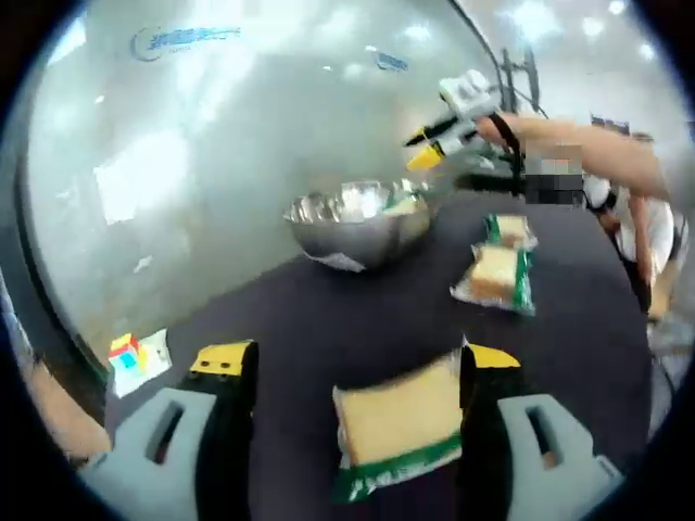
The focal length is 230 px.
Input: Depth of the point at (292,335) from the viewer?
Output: 28.3 centimeters
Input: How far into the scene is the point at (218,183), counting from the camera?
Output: 36.1 centimeters
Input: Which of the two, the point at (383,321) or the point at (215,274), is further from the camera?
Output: the point at (215,274)
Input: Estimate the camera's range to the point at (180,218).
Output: 32.1 centimeters
